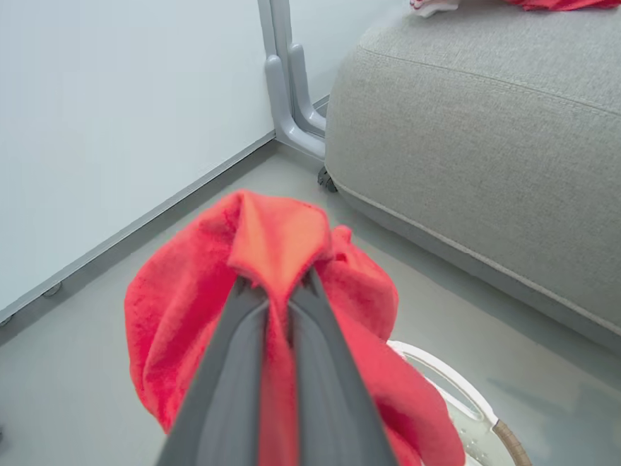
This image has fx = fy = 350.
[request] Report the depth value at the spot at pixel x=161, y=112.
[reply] 601 mm.
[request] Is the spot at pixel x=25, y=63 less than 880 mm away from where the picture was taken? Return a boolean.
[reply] True
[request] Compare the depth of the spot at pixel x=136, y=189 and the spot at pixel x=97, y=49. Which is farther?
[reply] The spot at pixel x=136, y=189.
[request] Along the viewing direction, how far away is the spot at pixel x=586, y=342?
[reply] 533 mm.
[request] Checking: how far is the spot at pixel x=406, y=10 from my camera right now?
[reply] 505 mm.
